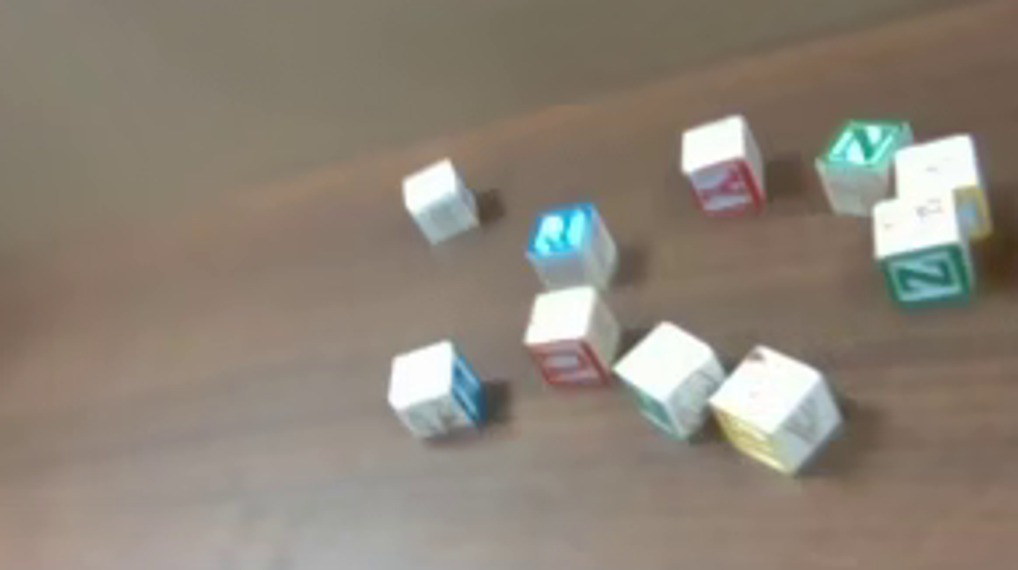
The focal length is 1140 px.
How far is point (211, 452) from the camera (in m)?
0.62
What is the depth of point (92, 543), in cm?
61.6
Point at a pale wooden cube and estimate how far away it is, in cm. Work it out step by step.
Pixel: (778, 414)
Edge pixels: (738, 371), (818, 450)
Span in the image = sqrt((818 - 738)**2 + (450 - 371)**2) = 112 px
True span ~ 4.0 cm
Distance from the camera = focal length * true span / span in the image = 1140 * 4.0 / 112 = 40.7 cm
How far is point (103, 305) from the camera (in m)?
0.81
